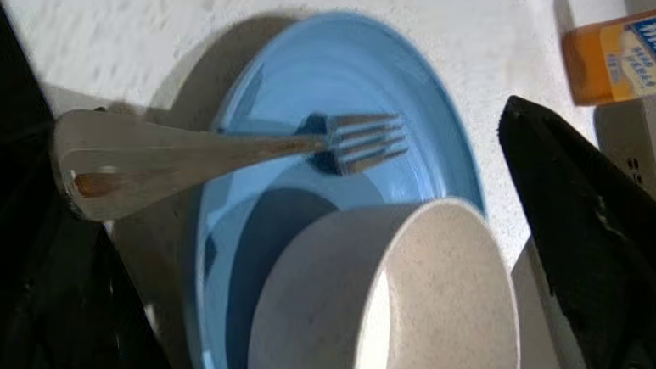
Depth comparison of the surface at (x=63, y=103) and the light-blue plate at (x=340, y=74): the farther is the light-blue plate at (x=340, y=74).
